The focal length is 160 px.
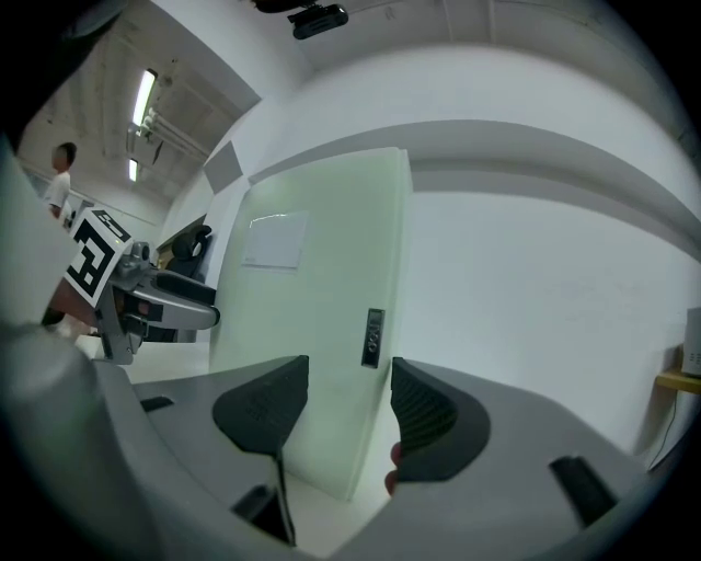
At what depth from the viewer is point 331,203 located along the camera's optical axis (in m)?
0.12

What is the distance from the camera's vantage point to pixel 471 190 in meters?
0.43

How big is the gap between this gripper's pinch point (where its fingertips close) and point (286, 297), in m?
0.06

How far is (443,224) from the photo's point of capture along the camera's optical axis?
450mm

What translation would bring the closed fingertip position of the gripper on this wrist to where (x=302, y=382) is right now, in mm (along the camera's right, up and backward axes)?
(-22, -10, 20)

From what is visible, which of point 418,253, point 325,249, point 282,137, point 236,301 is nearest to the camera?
point 325,249

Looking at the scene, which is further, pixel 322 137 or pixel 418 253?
pixel 322 137

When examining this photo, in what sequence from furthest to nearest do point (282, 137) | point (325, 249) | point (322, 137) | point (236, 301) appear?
point (282, 137) → point (322, 137) → point (236, 301) → point (325, 249)

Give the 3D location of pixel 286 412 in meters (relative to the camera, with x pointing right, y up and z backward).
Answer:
(-0.034, -0.071, -0.069)

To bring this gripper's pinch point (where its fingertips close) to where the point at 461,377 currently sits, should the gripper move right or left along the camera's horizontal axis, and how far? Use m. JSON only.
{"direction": "right", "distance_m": 0.056}

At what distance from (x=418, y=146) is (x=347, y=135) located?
24.9 cm

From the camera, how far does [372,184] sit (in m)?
0.11

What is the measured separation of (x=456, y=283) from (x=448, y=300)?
0.172 ft

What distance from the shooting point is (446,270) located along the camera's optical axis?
1.377 ft

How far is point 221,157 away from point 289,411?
1.17 meters

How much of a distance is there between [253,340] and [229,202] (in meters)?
0.87

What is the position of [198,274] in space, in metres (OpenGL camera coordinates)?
(-0.751, 0.015, -0.643)

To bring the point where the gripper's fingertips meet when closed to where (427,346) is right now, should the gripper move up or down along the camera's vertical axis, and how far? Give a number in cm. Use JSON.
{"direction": "down", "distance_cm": 12.9}

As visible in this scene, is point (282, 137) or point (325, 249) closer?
point (325, 249)

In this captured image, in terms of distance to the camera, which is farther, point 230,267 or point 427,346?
point 427,346

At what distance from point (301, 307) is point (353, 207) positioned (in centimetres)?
8.1

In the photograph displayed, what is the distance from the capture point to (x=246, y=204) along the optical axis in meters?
0.16

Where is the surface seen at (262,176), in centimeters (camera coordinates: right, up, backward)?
(-45.2, 51.1, -70.4)

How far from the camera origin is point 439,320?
0.40m

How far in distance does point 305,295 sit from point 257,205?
11.6cm

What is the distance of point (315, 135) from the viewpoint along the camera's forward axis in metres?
0.54

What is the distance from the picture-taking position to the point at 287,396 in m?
0.07
